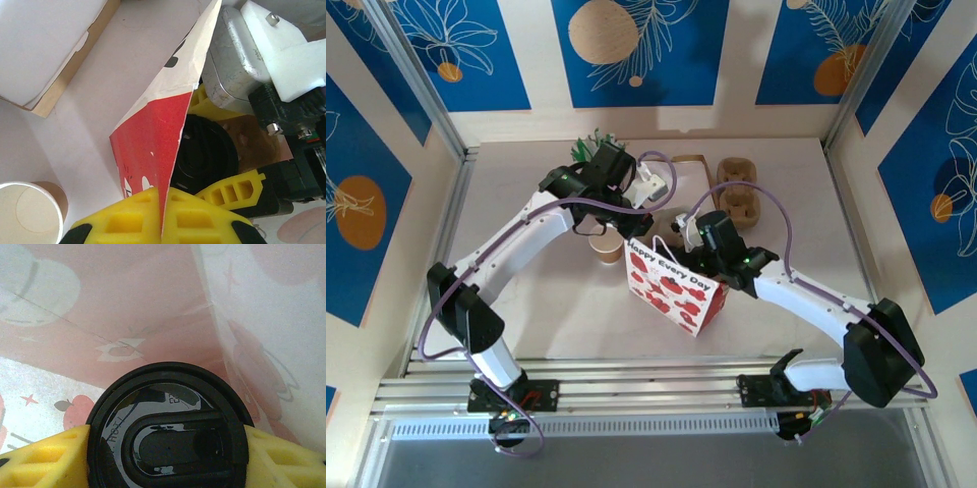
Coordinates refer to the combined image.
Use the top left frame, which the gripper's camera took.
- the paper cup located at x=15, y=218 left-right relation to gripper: left
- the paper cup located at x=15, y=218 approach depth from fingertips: 123 mm
